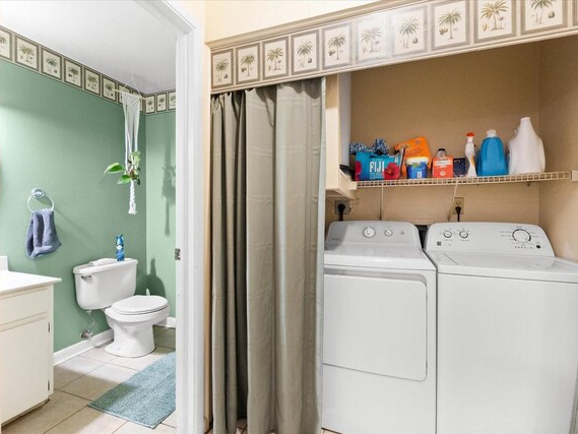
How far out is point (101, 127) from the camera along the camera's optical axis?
2610mm

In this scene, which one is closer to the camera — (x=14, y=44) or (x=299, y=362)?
(x=299, y=362)

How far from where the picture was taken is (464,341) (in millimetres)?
1199

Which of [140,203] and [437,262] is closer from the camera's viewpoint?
[437,262]

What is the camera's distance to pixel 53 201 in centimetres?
225

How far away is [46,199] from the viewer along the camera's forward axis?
2.22 meters

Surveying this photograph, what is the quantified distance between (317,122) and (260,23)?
1.85 ft

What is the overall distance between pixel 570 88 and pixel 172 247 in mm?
3267

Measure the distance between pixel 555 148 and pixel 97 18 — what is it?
3.02 m

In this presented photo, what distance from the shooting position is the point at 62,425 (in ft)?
5.24

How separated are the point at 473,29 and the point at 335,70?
21.7 inches

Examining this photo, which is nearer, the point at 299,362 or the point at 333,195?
the point at 299,362

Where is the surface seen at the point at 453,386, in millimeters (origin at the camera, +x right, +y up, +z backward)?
(748, -769, -1218)

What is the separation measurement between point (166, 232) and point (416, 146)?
254cm

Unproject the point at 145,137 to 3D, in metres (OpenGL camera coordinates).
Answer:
(-1.54, 0.85, -3.02)

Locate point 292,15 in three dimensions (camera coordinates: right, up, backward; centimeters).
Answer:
(2, 95, -130)

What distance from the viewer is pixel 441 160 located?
1.78 metres

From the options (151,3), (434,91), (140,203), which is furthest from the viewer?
(140,203)

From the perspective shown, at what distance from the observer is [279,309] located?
1.37 metres

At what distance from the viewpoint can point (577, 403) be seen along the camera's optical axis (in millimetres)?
1036

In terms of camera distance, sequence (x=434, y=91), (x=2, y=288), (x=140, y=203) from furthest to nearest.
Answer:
(x=140, y=203) → (x=434, y=91) → (x=2, y=288)

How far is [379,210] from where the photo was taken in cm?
211

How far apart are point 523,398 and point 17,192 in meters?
3.24
